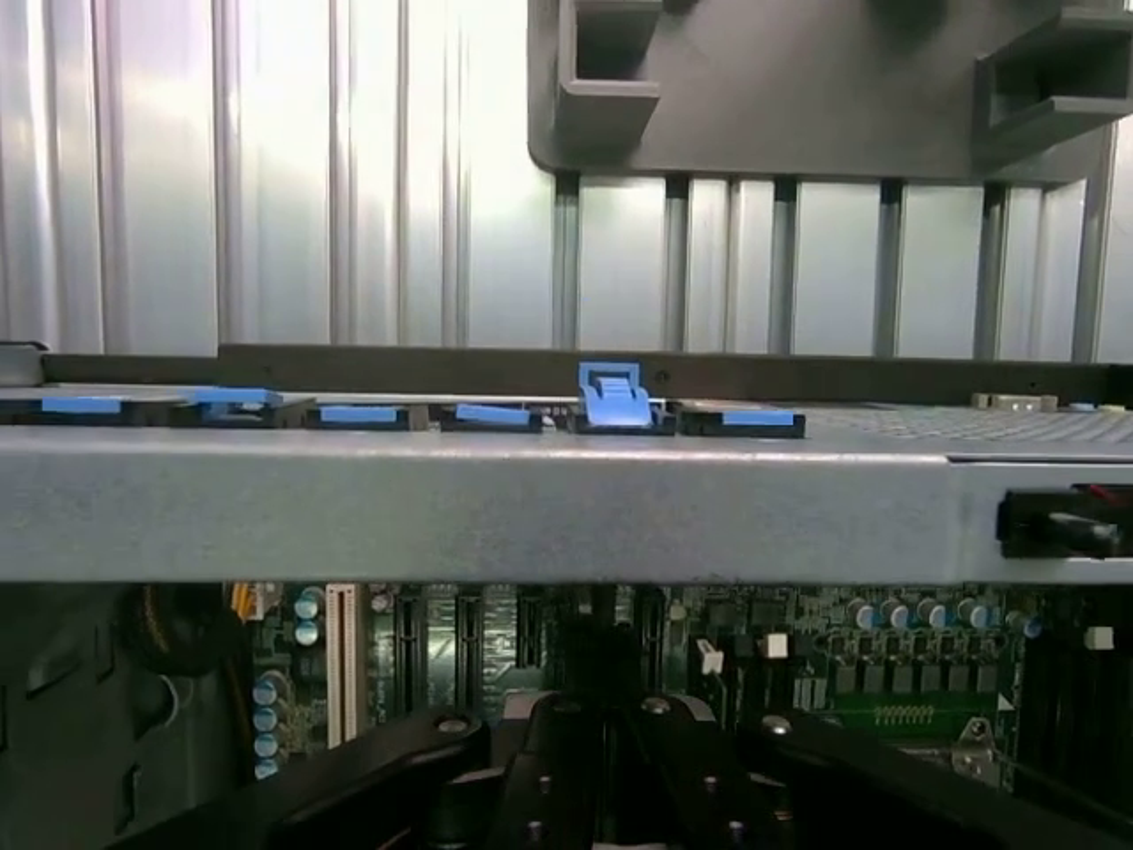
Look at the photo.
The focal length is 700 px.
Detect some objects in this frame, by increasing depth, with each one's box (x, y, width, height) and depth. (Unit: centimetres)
blue plastic latch: [41, 397, 81, 17]; 10.2 cm
blue plastic latch: [319, 406, 79, 17]; 10.6 cm
blue plastic latch: [721, 409, 74, 18]; 10.8 cm
blue plastic latch: [579, 363, 74, 66]; 12.0 cm
gray plastic bracket: [554, 0, 108, 152]; 20.9 cm
gray plastic bracket: [974, 9, 159, 161]; 23.0 cm
green motherboard: [250, 584, 791, 192]; 24.8 cm

